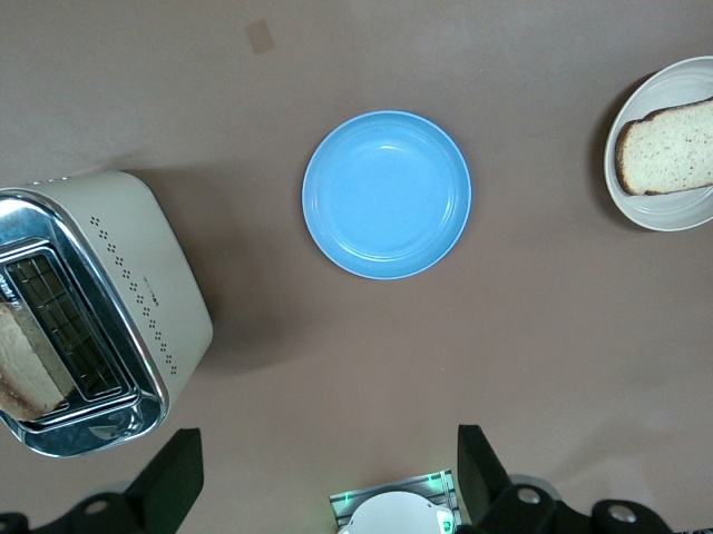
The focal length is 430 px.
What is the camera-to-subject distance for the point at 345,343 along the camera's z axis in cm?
59.0

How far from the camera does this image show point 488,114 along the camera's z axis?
504mm

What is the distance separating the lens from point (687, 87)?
500mm

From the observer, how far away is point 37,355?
0.373 metres

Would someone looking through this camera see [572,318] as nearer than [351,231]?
No

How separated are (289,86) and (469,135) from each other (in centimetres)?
21.6

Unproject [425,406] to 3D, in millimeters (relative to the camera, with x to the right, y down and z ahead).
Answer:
(95, 197, 629)

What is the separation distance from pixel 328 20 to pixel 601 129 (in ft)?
1.130

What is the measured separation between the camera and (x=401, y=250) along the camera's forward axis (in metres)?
0.541

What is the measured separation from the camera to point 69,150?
1.613 feet

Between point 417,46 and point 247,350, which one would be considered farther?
point 247,350

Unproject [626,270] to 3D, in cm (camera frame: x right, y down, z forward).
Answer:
(35.9, -0.1, 57.6)

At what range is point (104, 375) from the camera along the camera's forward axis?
39.9cm

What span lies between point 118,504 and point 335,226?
43.9cm

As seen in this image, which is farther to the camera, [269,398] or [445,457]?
[445,457]

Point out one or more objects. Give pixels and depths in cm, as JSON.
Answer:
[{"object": "beige plate", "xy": [657, 211], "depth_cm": 54.2}, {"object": "toaster", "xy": [134, 289], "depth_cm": 39.7}, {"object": "blue plate", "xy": [387, 194], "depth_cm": 52.0}]

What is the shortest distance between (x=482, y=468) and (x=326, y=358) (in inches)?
19.22

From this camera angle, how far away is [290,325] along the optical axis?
0.577m
